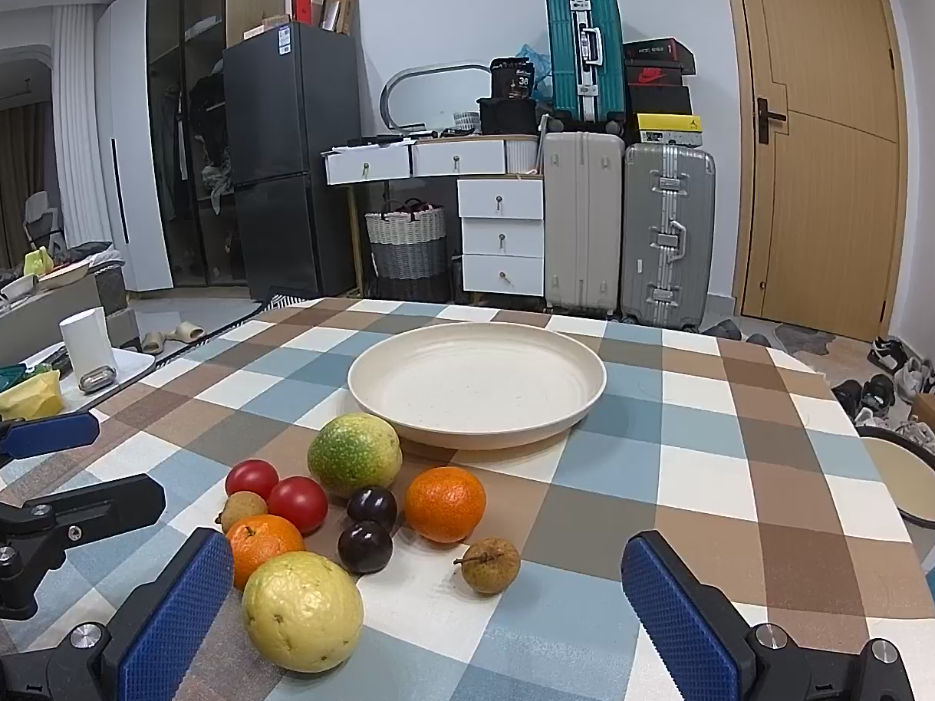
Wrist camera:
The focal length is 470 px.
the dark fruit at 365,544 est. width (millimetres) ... 26
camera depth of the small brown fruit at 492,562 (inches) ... 8
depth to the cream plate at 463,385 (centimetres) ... 40
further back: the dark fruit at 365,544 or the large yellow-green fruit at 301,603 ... dark fruit
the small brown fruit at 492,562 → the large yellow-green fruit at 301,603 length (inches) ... 3
